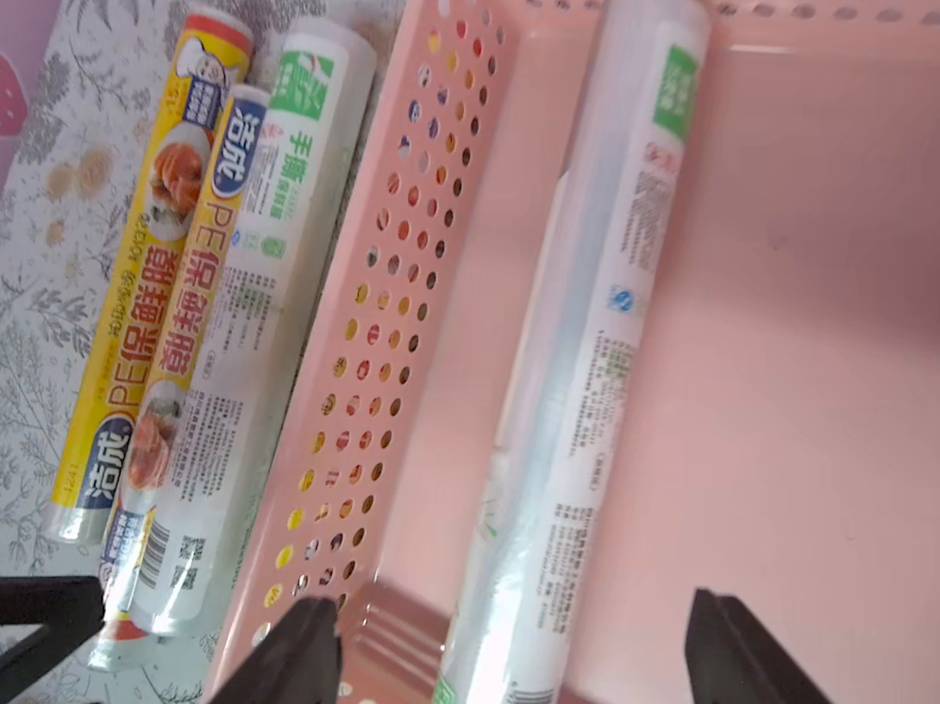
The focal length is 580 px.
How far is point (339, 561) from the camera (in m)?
0.269
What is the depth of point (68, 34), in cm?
48.7
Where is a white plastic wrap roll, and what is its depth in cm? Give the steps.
Location: (613, 199)
Edges: (507, 390), (621, 418)
Size in pixels = √((621 − 507)² + (418 − 390)²) = 117 px
Physical size ≈ 4.5 cm
Depth = focal length × physical size / size in pixels = 580 × 4.5 / 117 = 22.3 cm
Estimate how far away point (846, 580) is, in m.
0.215
